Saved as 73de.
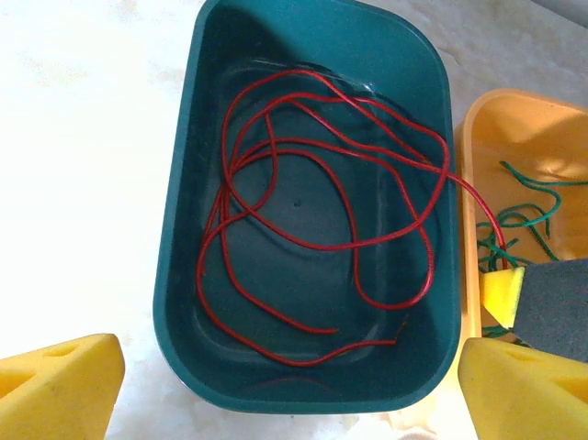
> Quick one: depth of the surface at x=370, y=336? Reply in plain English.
It's 9.8in away.
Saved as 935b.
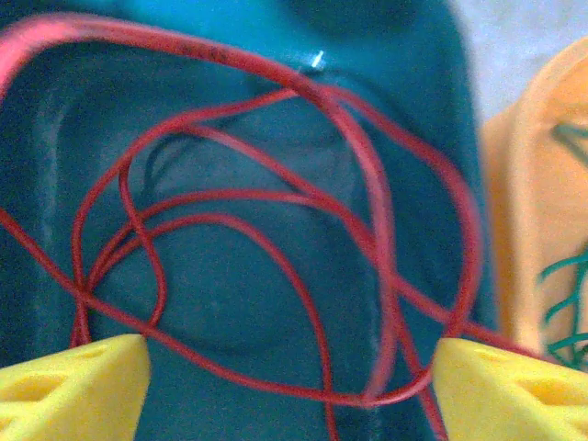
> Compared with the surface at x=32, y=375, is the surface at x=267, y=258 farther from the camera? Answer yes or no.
yes
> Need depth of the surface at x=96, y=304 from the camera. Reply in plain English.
I'd estimate 5.6in.
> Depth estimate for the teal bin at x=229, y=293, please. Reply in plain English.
It's roughly 6.0in from the lens.
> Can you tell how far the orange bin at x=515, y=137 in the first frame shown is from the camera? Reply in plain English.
About 11.7in from the camera.
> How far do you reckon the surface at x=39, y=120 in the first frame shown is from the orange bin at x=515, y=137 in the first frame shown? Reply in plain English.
Around 14.0in, point to point.
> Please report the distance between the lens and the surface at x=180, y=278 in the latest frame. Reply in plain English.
It's 6.0in away.
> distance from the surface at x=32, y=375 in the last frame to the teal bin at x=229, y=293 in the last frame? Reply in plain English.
roughly 3.4in
